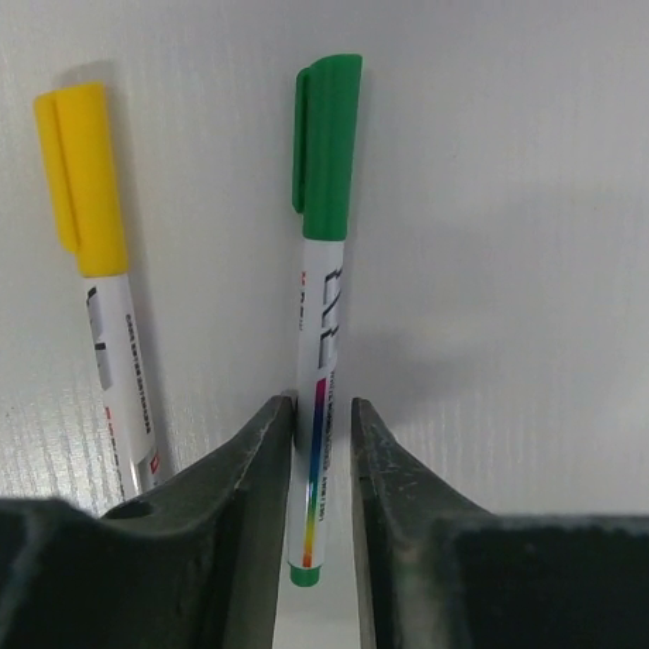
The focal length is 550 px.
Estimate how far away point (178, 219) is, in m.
0.133
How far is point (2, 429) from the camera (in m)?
0.138
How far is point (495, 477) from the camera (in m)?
0.172
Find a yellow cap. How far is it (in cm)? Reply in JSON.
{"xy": [92, 184], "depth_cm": 12.0}
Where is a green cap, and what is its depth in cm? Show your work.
Location: (330, 155)
Opposite edges: (314, 238), (330, 55)
Span in the image = √((330 - 314)² + (238 - 55)²) = 184 px
True span ≈ 4.1 cm
Depth = focal length × true span / span in the image = 550 × 4.1 / 184 = 12.3 cm
